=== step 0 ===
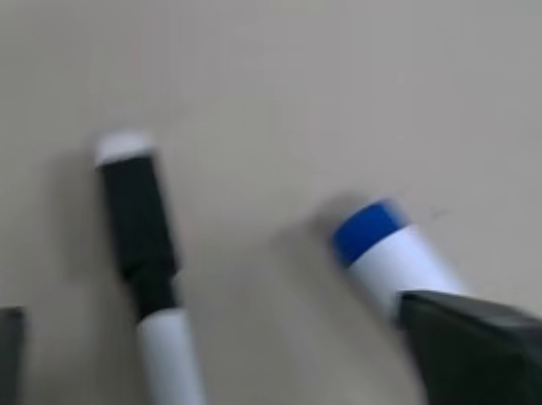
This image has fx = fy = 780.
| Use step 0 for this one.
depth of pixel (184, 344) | 13.9 cm. |
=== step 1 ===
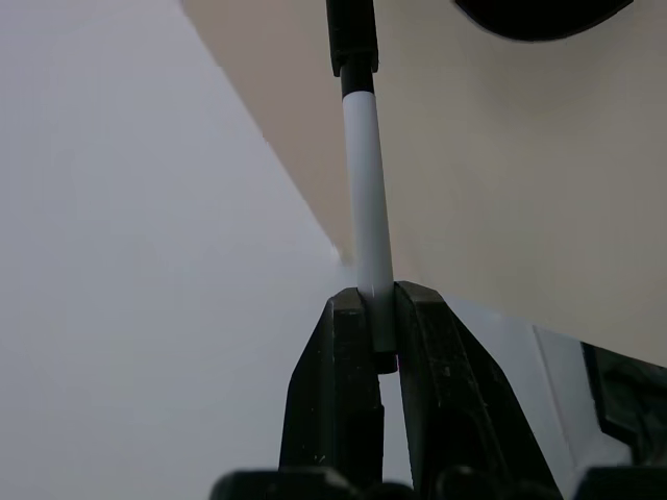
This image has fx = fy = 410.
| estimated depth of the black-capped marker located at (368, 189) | 9.9 cm. |
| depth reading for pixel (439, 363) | 6.8 cm. |
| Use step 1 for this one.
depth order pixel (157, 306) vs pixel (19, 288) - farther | Pixel (157, 306). |
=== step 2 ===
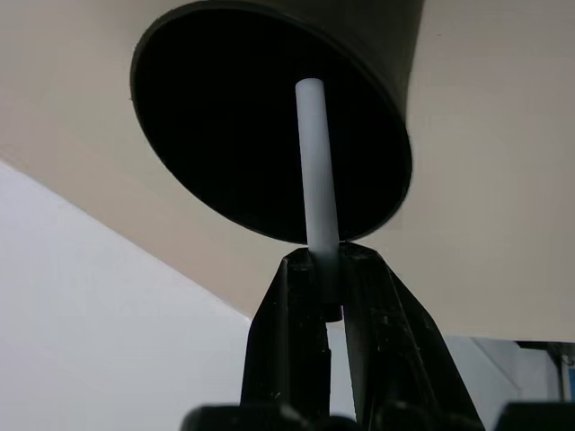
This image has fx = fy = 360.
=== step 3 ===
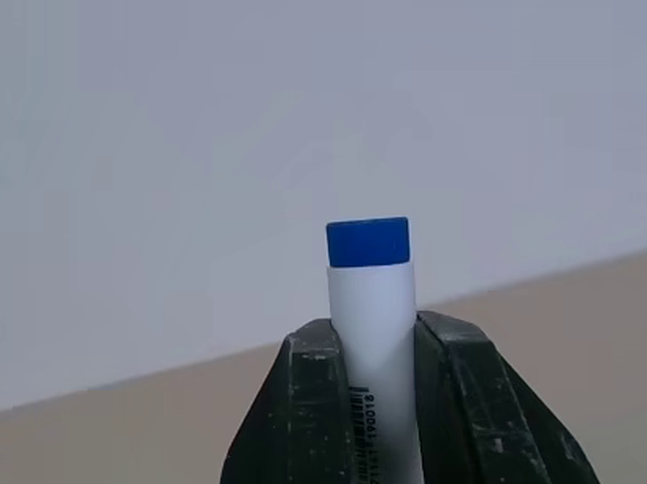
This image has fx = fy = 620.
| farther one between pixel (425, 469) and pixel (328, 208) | Pixel (328, 208). |
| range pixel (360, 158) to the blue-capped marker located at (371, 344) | 47.0 cm. |
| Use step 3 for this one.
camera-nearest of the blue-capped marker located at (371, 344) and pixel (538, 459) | Pixel (538, 459). |
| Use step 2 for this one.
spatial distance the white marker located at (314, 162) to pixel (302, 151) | 0.6 cm. |
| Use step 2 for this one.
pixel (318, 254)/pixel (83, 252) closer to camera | Pixel (318, 254). |
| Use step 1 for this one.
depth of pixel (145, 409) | 57.6 cm. |
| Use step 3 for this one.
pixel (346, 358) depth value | 9.1 cm. |
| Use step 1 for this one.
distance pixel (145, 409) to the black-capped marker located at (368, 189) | 60.1 cm. |
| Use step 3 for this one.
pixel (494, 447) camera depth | 6.3 cm. |
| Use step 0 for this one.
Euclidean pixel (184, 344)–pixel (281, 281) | 2.5 cm. |
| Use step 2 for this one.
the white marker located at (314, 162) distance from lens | 10.0 cm. |
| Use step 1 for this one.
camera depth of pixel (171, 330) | 58.7 cm. |
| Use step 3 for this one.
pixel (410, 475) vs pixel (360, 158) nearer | Pixel (410, 475). |
